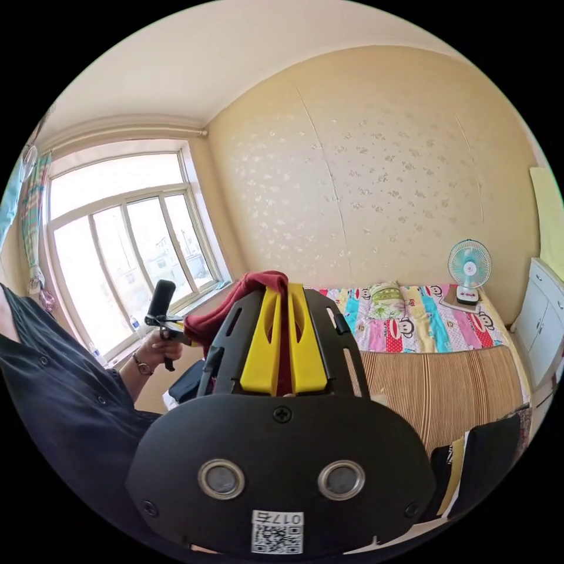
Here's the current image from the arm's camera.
how far away is the spot at <390, 209> from the camera in this shot
[m] 1.22 m
Find the depth of the spot at <181, 278>. [m] 1.93 m
What's the as-the-crow-flies distance from the spot at <390, 209> to the spot at <296, 271> (m)? 1.28 m
What's the straight distance from the spot at <391, 328> over to the spot at <325, 192> (m)? 1.39 m
The spot at <212, 291> to the spot at <181, 278>, how far (m)? 0.46 m
What's the depth to the spot at <212, 291> (m)? 2.17 m
